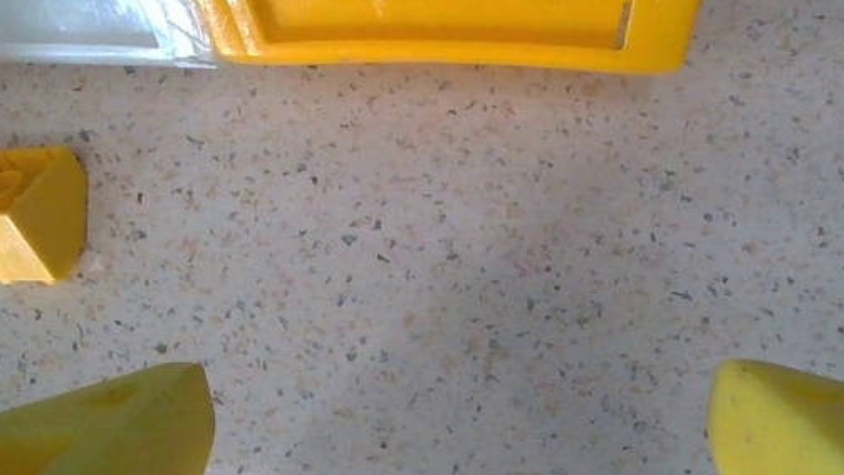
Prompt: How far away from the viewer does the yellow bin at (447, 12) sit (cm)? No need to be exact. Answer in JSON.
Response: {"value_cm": 16}

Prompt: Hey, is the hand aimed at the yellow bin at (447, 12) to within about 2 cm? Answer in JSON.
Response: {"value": false}

